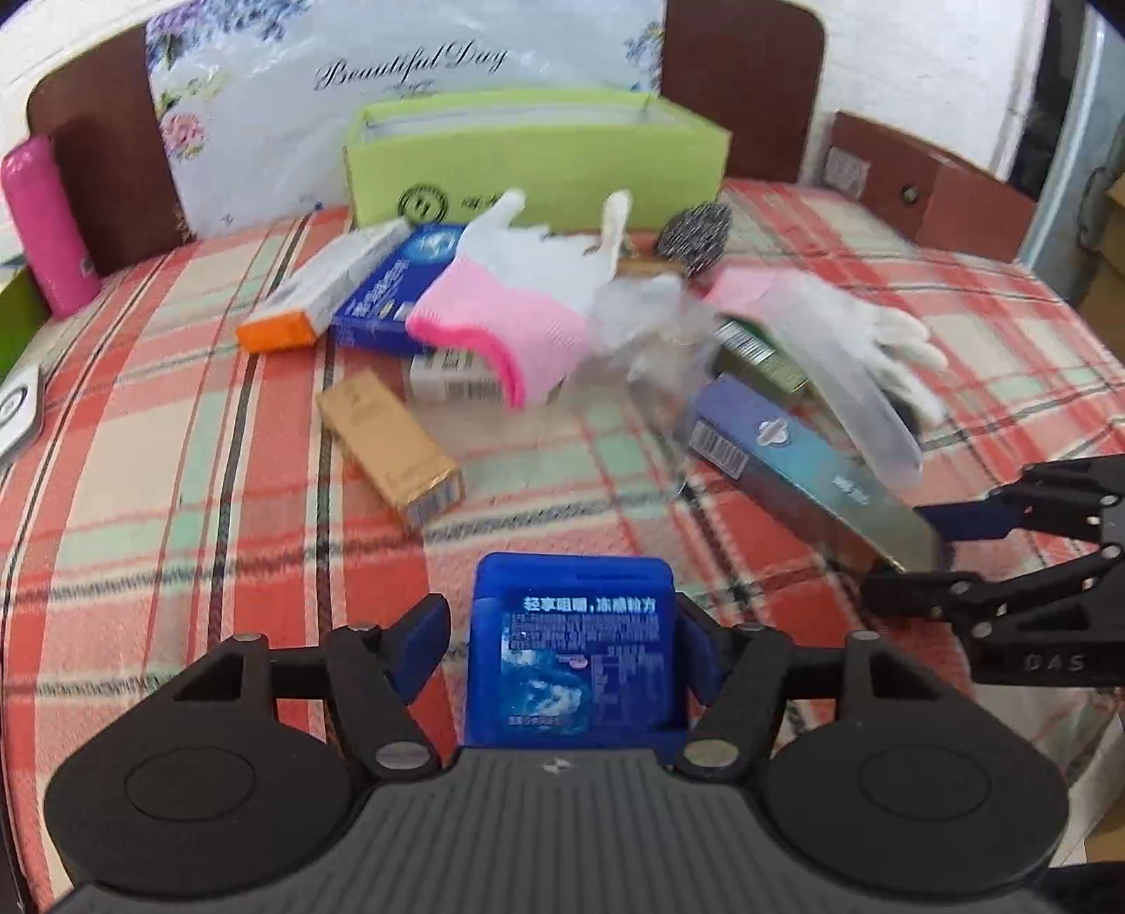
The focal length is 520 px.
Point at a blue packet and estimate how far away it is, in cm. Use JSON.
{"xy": [571, 639], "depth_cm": 11.8}
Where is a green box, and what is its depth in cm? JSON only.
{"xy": [439, 157], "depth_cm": 29.0}
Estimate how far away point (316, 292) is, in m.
0.247
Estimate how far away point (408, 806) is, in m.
0.050
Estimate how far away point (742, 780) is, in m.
0.056
